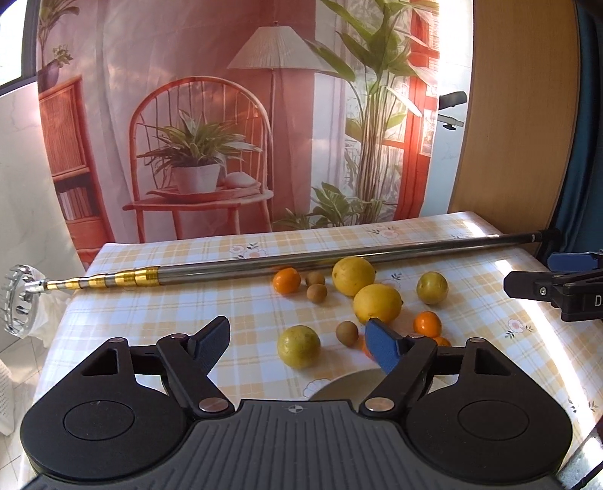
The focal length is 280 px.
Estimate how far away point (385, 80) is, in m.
0.648
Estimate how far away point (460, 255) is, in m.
0.481
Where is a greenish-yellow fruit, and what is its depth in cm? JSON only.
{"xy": [299, 346], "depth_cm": 28.0}
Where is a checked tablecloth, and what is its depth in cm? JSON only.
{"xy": [151, 324], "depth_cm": 33.9}
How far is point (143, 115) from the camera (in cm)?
61.5
